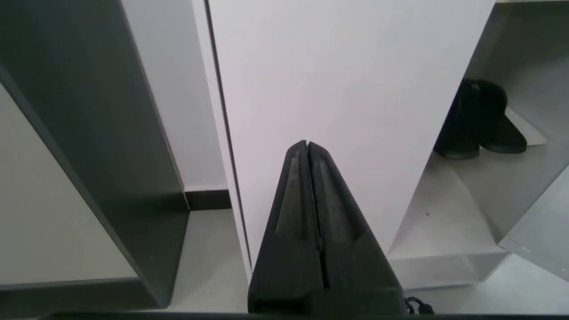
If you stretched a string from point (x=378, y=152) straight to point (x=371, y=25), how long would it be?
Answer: 12.3 cm
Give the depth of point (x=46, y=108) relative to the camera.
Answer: 24.5 cm
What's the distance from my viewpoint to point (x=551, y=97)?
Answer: 35.0 cm
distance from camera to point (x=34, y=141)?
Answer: 25.4 cm
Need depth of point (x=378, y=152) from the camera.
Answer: 28.5 cm
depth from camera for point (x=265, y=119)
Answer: 25.3 cm
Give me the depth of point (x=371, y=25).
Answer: 20.5 cm
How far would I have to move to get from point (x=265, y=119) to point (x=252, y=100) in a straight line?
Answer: 2.2 cm
